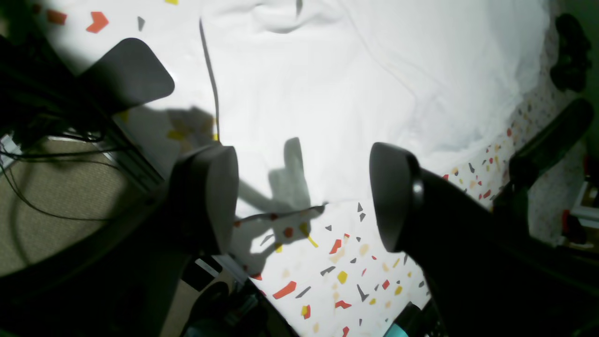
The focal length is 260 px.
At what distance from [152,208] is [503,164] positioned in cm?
48.6

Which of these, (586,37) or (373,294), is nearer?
(373,294)

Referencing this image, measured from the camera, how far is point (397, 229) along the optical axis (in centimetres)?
8.4

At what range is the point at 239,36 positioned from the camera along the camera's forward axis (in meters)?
0.159

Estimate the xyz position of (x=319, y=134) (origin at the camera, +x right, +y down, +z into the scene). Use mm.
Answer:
(15, -26, 197)

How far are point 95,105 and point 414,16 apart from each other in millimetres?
280

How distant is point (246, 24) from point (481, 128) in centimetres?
34.1

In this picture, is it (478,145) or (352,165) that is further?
(478,145)

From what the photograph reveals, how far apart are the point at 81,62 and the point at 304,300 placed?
0.216 meters

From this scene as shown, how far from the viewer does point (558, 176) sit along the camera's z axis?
513 millimetres

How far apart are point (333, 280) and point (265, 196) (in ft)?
0.340

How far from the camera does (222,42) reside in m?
0.156

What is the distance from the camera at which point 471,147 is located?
33.7cm

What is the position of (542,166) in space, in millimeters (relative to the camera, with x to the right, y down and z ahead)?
(380, -3, 397)

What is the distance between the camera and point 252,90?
16.9cm

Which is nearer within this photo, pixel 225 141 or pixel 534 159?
pixel 225 141

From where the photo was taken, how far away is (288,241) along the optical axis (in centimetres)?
19.9

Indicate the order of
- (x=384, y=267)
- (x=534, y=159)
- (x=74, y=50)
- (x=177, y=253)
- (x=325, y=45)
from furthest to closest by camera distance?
(x=534, y=159) > (x=384, y=267) > (x=325, y=45) > (x=74, y=50) > (x=177, y=253)

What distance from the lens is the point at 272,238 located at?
19.2 centimetres

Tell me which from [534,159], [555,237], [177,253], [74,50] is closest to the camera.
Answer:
[177,253]

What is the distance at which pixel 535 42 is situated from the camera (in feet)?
1.328

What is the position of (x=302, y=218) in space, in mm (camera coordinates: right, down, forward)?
(2, 39, 202)
